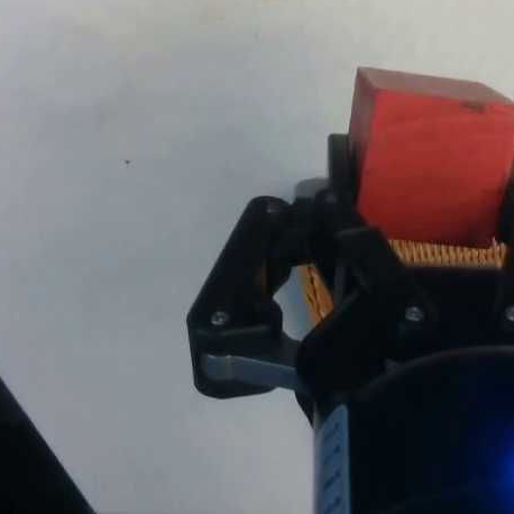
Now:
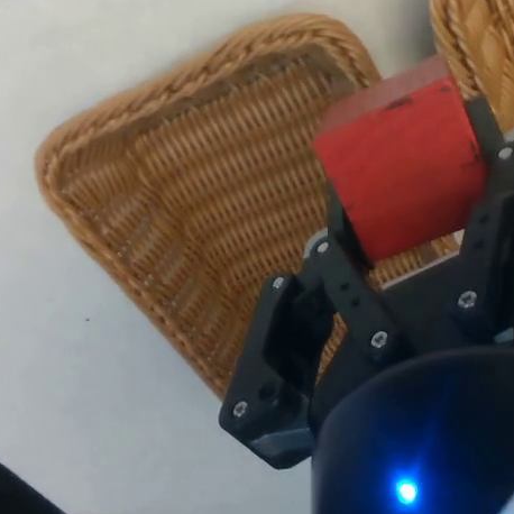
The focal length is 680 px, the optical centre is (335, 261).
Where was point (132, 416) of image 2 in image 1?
[216, 442]
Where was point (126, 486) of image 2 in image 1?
[175, 504]
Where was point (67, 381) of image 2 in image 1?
[174, 402]
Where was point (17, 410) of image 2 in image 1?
[110, 422]
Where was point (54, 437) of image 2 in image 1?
[132, 451]
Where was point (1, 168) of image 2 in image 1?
[219, 216]
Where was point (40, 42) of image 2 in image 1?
[310, 128]
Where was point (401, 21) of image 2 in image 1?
out of view
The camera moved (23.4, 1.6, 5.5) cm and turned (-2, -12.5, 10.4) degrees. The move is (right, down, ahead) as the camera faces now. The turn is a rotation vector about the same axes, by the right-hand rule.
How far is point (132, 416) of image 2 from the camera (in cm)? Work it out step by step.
In image 1: (216, 442)
Lens distortion: small
With the camera's turn undone = (216, 442) rotated by (2, 12.5, -10.4) degrees = (397, 420)
Disparity in x = 397 − 132 = 265 px
Pixels from centre = 397 − 335 = 62 px
Depth = (focal length × move right − pixels from centre × move ahead) ÷ disparity = (680 × 23.4 − 62 × 5.5) ÷ 265 = (15912 − 341) ÷ 265 = 15571 ÷ 265 = 58.8 cm
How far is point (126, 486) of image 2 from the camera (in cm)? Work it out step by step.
In image 1: (175, 504)
Lens distortion: small
With the camera's turn undone = (175, 504) rotated by (2, 12.5, -10.4) degrees = (369, 484)
Disparity in x = 369 − 126 = 243 px
Pixels from centre = 369 − 335 = 34 px
Depth = (focal length × move right − pixels from centre × move ahead) ÷ disparity = (680 × 23.4 − 34 × 5.5) ÷ 243 = (15912 − 187) ÷ 243 = 15725 ÷ 243 = 64.7 cm
